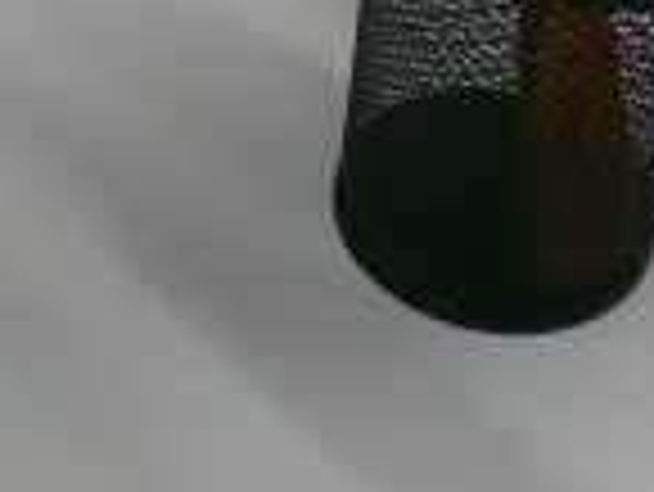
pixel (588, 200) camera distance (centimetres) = 21
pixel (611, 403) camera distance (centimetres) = 23
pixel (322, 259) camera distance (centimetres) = 25
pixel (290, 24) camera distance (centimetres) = 31
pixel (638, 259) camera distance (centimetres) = 24
